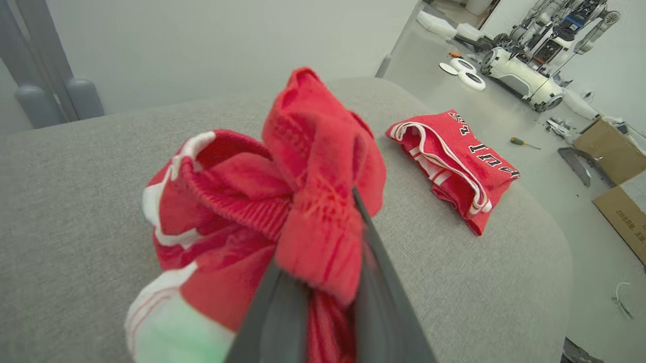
greater camera distance (the surface at [469, 269], the surface at [569, 188]): The surface at [569, 188].
the surface at [103, 169] distance from lens: 7.8 inches.
Euclidean distance the surface at [330, 22] to the surface at [481, 288]: 27.3 inches.
3D distance between the surface at [103, 169] and the surface at [469, 269]: 14.1 inches.
sensor-to-surface at [330, 22] distance: 26.4 inches.
the surface at [522, 162] camera distance: 49.2 inches.
